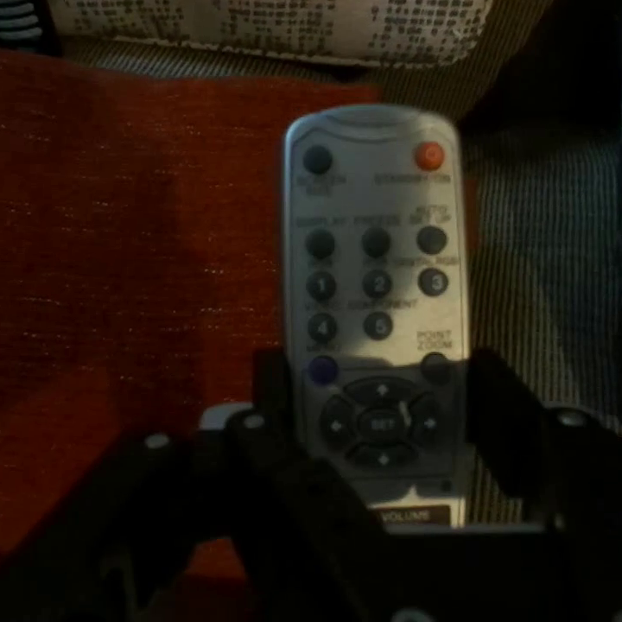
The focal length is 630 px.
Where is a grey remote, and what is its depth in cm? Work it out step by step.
Location: (375, 201)
Endpoints: (284, 318), (469, 314)
Size in the image = √((469 − 284)² + (318 − 314)²) = 185 px
True size ≈ 4.7 cm
Depth = focal length × true size ÷ size in the image = 630 × 4.7 ÷ 185 = 16.0 cm
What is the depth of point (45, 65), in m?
0.429
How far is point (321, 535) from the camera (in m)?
0.087
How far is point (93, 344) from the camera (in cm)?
35.6
